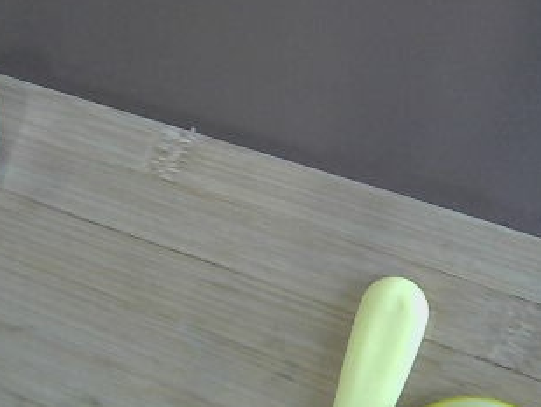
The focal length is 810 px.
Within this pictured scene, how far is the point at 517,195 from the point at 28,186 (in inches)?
7.04

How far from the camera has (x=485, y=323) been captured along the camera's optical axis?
258mm

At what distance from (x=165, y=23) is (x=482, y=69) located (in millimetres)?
125

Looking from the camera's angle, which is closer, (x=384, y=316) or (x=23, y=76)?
(x=384, y=316)

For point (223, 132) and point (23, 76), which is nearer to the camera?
point (223, 132)

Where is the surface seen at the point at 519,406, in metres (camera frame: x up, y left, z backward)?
(-0.063, -0.078, -0.253)

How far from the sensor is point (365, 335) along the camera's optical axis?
10.24 inches

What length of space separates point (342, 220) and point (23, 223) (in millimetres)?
121

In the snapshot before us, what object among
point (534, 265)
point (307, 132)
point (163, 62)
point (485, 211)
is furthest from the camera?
point (163, 62)

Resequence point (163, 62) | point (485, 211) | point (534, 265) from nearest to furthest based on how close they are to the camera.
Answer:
point (534, 265)
point (485, 211)
point (163, 62)

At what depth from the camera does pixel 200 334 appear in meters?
0.287

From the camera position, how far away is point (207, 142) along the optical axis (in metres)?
0.292

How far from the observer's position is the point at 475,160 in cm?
27.9

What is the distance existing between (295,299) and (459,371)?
59 millimetres

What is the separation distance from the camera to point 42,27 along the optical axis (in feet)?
1.102

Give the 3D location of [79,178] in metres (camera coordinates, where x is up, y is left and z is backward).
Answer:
(0.010, 0.070, -0.306)

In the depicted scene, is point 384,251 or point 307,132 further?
point 307,132

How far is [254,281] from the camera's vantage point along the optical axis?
11.12 inches

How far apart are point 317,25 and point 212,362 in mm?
127

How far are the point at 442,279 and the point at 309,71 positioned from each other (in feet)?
0.304

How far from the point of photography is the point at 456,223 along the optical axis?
0.263 meters

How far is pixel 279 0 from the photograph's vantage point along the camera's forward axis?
0.305 metres

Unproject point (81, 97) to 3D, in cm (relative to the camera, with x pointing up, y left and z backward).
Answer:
(4.2, 7.5, -32.8)
